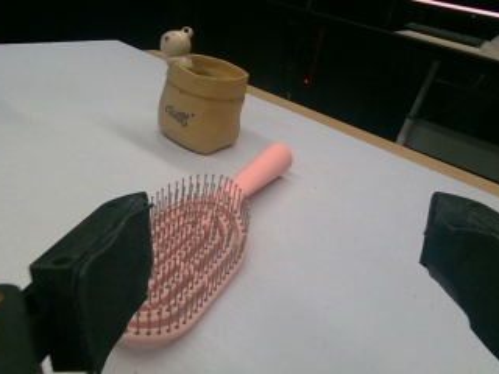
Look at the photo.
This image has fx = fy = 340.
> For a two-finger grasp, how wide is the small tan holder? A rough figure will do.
7 centimeters
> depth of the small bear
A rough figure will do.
30 centimeters
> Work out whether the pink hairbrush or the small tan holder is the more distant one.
The small tan holder
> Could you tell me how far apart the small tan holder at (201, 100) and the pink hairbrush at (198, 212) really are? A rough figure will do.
12 centimeters
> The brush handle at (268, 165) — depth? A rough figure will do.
29 centimeters
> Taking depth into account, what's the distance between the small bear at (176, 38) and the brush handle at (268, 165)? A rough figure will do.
14 centimeters
